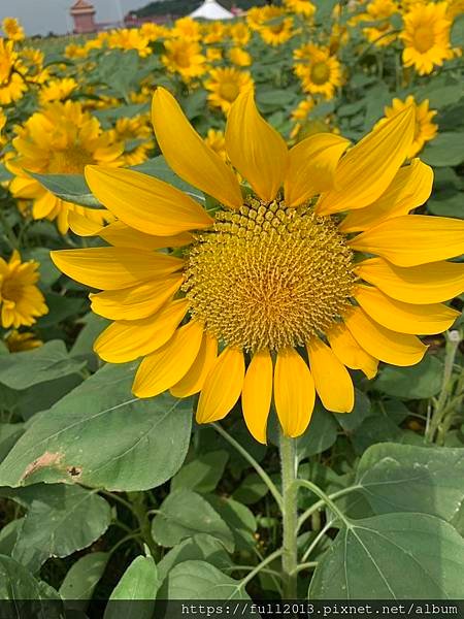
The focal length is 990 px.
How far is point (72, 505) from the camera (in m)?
0.757
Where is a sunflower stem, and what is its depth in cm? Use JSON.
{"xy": [290, 517], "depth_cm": 70.5}
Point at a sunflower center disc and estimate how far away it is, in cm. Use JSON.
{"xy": [268, 275], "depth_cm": 61.6}
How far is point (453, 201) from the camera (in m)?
1.037
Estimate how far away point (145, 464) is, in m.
0.645
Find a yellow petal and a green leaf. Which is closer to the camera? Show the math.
Yellow petal: pixel (113, 266), depth ≈ 60.2 cm
Green leaf: pixel (60, 523), depth ≈ 73.9 cm
Comparison: 60.2 < 73.9
Closer to the camera: yellow petal
